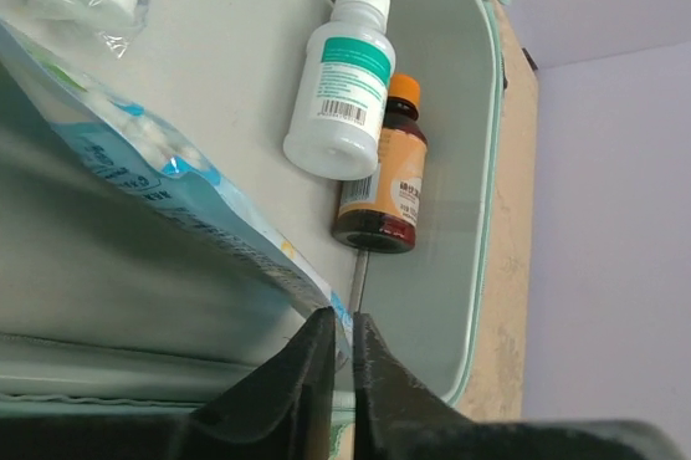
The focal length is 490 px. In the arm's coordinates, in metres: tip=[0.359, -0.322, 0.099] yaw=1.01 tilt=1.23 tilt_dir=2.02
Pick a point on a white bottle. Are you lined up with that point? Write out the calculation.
White bottle: pixel (331, 139)
Going straight down, the gripper lands at: (185, 313)
Error right in the image ≈ 0.047 m
Error up in the image ≈ 0.076 m
Image right, in the arm's axes = (cos(yaw), sin(yaw)) = (cos(1.01), sin(1.01)) = (0.532, 0.847)
Image up, in the arm's axes = (-sin(yaw), cos(yaw)) = (-0.847, 0.532)
Move = error right · image right + error up · image up = 0.047 · (0.532, 0.847) + 0.076 · (-0.847, 0.532) = (-0.039, 0.080) m
Goal = tip + move = (0.359, -0.322) + (-0.039, 0.080) = (0.320, -0.242) m
Length of the move = √((-0.039)² + 0.080²) = 0.089 m
Lined up (within 0.02 m)? 0.089 ≥ 0.02, so no
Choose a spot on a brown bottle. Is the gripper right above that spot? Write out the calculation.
Brown bottle: pixel (378, 210)
Going straight down, the gripper lands at: (185, 313)
Error right in the image ≈ 0.089 m
Error up in the image ≈ 0.049 m
Image right, in the arm's axes = (cos(yaw), sin(yaw)) = (cos(1.01), sin(1.01)) = (0.532, 0.847)
Image up, in the arm's axes = (-sin(yaw), cos(yaw)) = (-0.847, 0.532)
Move = error right · image right + error up · image up = 0.089 · (0.532, 0.847) + 0.049 · (-0.847, 0.532) = (0.006, 0.101) m
Goal = tip + move = (0.359, -0.322) + (0.006, 0.101) = (0.365, -0.221) m
Length of the move = √(0.006² + 0.101²) = 0.101 m
Lined up (within 0.02 m)? 0.101 ≥ 0.02, so no
